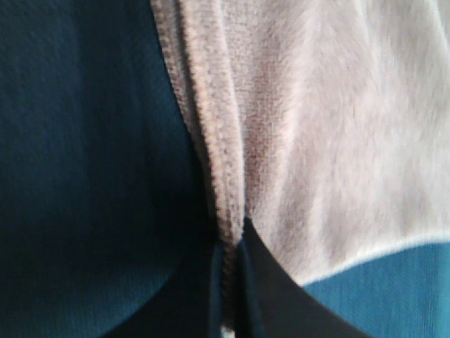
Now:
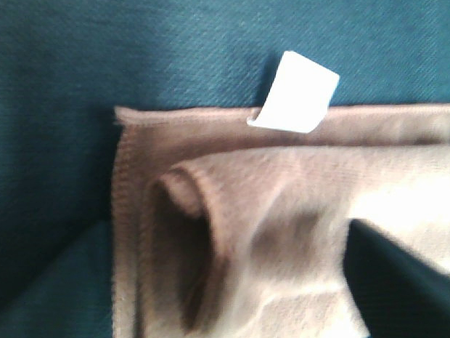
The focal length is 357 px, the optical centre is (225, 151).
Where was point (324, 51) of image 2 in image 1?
out of view
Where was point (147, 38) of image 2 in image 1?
out of view
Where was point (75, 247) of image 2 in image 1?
on the gripper
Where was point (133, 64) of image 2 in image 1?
out of view
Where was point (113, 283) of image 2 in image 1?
on the gripper
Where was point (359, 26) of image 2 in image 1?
out of view
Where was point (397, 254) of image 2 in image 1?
on the gripper
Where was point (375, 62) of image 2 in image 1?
out of view
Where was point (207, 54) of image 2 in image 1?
out of view
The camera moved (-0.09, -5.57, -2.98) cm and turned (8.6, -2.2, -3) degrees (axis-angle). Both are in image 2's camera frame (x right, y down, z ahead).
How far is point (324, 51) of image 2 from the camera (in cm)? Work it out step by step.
Match in image 1: out of view, so can't triangulate
Depth ≈ 16.0 cm
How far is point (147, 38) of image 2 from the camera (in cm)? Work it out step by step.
Match in image 1: out of view, so can't triangulate
Depth ≈ 12.3 cm
